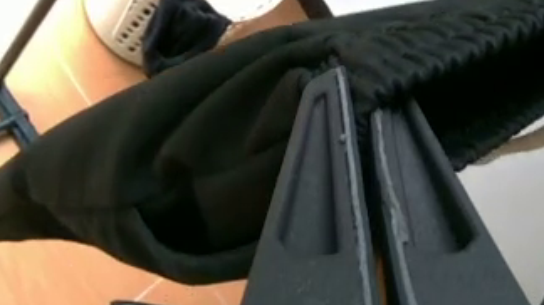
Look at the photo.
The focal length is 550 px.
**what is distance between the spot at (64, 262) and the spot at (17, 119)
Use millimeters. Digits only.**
292

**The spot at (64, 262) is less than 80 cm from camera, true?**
no

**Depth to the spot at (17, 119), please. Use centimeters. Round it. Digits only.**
111

